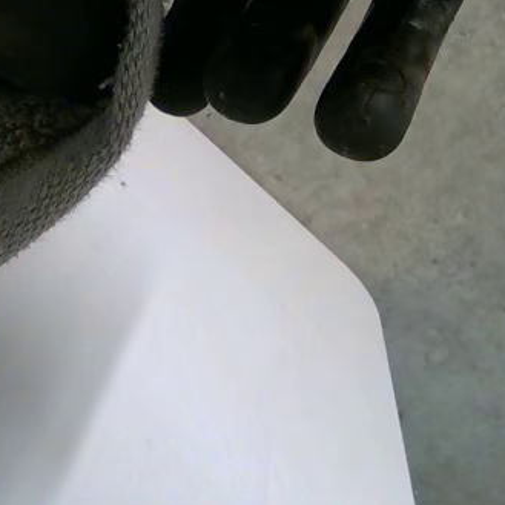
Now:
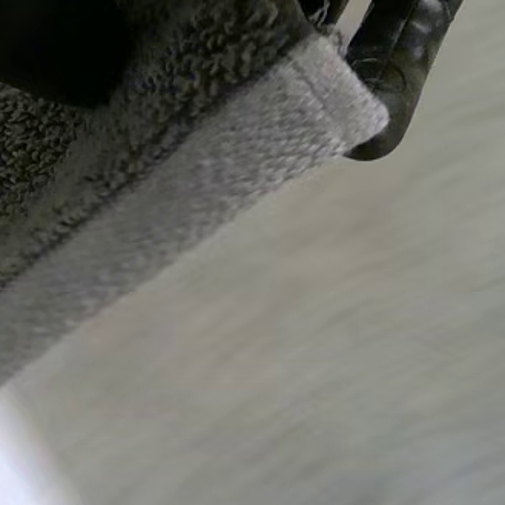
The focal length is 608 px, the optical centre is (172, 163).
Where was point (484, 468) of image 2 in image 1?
out of view
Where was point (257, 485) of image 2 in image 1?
out of view
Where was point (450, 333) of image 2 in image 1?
out of view
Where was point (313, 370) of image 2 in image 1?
out of view
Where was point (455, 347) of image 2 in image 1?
out of view
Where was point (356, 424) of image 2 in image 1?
out of view
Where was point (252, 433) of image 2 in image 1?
out of view
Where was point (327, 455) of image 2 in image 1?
out of view
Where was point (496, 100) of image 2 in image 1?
out of view
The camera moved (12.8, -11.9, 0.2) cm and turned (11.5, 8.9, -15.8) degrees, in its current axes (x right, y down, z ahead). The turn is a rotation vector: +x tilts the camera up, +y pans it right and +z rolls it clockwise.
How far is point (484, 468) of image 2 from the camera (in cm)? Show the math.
Same point in image 1: out of view, so can't triangulate
Depth by eye ≈ 55.8 cm
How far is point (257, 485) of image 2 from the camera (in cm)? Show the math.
Same point in image 1: out of view, so can't triangulate
Depth by eye ≈ 58.5 cm
